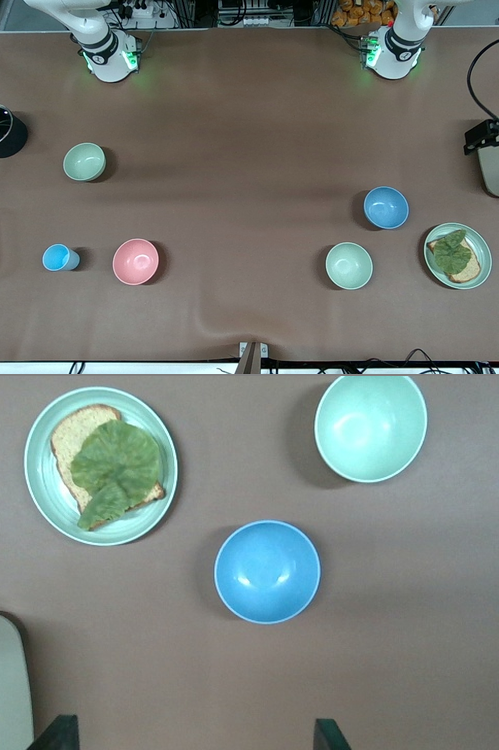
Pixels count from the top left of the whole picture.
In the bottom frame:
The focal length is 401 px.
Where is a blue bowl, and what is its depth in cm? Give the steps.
Pixel: (267, 572)
Edge pixels: (213, 572), (321, 572)
Span in the image = 321 − 213 = 108 px
Physical span ≈ 13.8 cm
Depth = focal length × physical span ÷ span in the image = 401 × 13.8 ÷ 108 = 51.2 cm
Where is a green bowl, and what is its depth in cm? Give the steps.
Pixel: (371, 422)
Edge pixels: (331, 383), (410, 463)
Span in the image = √((410 − 331)² + (463 − 383)²) = 112 px
Physical span ≈ 13.6 cm
Depth = focal length × physical span ÷ span in the image = 401 × 13.6 ÷ 112 = 48.7 cm
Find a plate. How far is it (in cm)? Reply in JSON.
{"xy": [43, 492], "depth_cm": 52.7}
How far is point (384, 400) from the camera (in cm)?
50.1
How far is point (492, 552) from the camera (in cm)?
55.9
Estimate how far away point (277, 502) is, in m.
0.549
